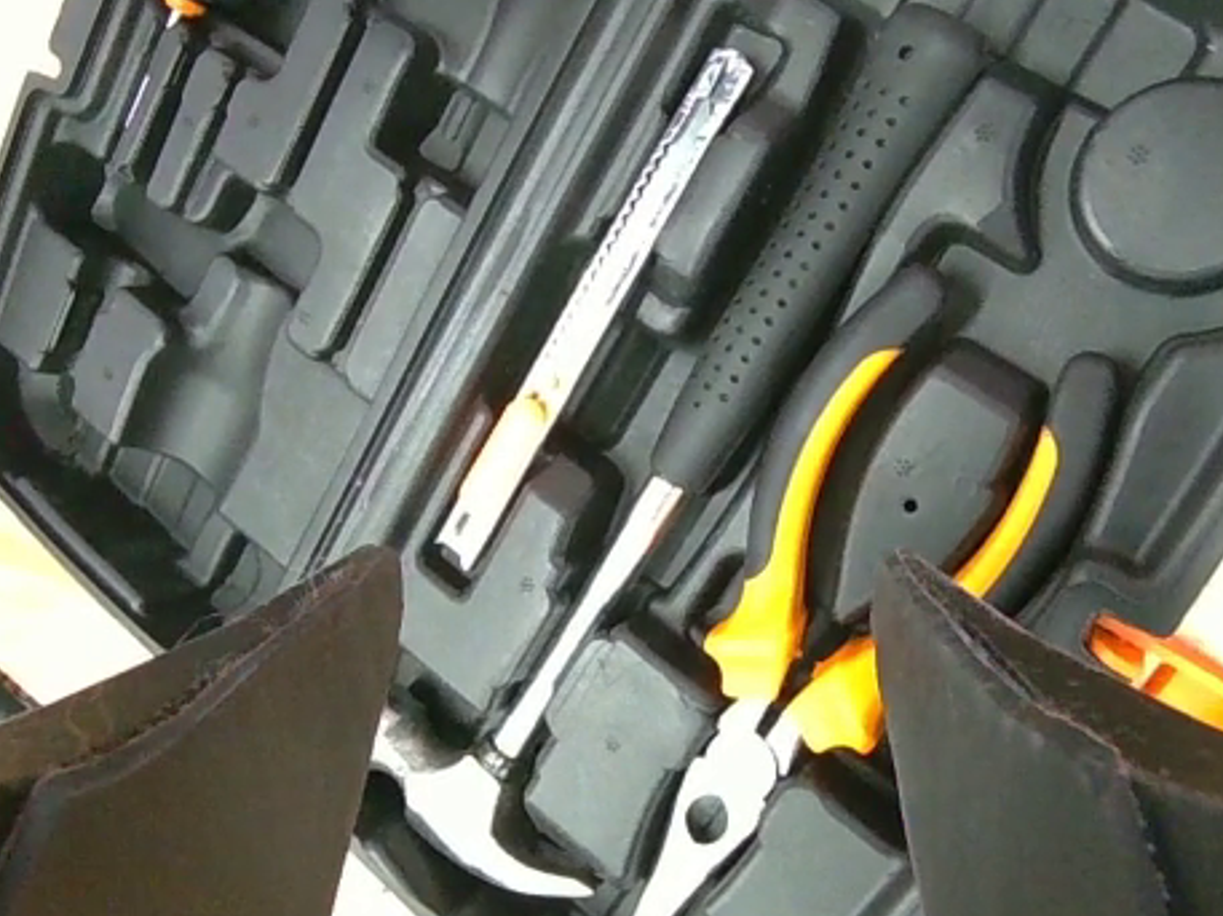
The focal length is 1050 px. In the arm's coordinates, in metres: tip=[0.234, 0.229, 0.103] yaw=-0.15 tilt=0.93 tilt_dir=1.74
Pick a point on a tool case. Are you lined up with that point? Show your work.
Tool case: at (266, 287)
Going straight down, the gripper lands at: (774, 535)
Error right in the picture ≈ -0.143 m
Error up in the picture ≈ 0.059 m
Picture right, in the arm's axes = (cos(yaw), sin(yaw)) = (cos(-0.15), sin(-0.15)) = (0.989, -0.149)
Picture up, in the arm's axes = (-sin(yaw), cos(yaw)) = (0.149, 0.989)
Move = error right × picture right + error up × picture up = -0.143 × (0.989, -0.149) + 0.059 × (0.149, 0.989) = (-0.133, 0.080) m
Goal = tip + move = (0.234, 0.229) + (-0.133, 0.080) = (0.101, 0.309) m
Distance to move = √((-0.133)² + 0.080²) = 0.155 m
Lined up (within 0.02 m)? 0.155 ≥ 0.02, so no
